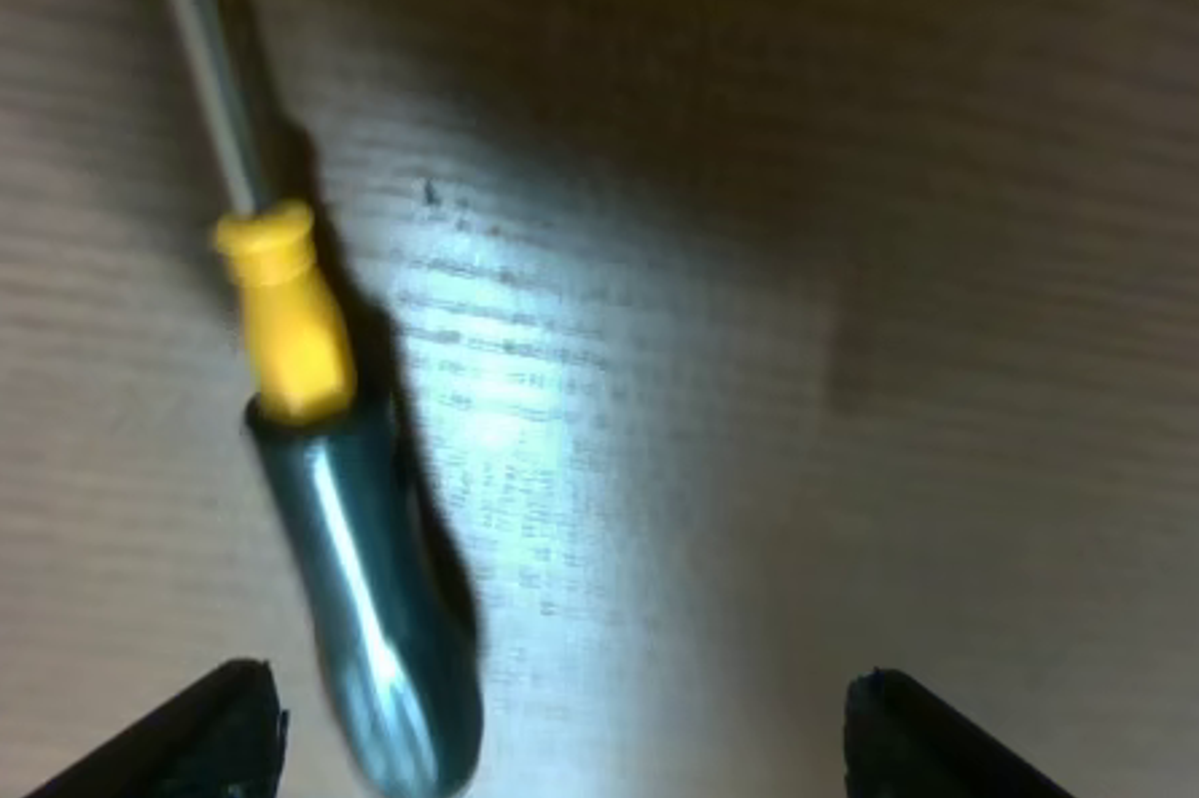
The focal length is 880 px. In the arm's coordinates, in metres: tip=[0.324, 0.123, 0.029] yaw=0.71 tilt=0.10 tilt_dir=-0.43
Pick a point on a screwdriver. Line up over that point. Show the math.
Screwdriver: pixel (396, 656)
Going straight down, the gripper lands at: (550, 487)
Error right in the image ≈ -0.023 m
Error up in the image ≈ -0.017 m
Image right, in the arm's axes = (cos(yaw), sin(yaw)) = (cos(0.71), sin(0.71)) = (0.758, 0.652)
Image up, in the arm's axes = (-sin(yaw), cos(yaw)) = (-0.652, 0.758)
Move = error right × image right + error up × image up = -0.023 × (0.758, 0.652) + (-0.017) × (-0.652, 0.758) = (-0.006, -0.028) m
Goal = tip + move = (0.324, 0.123) + (-0.006, -0.028) = (0.318, 0.095) m
Distance to move = √((-0.006)² + (-0.028)²) = 0.029 m
Lined up before moving (within 0.02 m)? 0.029 ≥ 0.02, so no
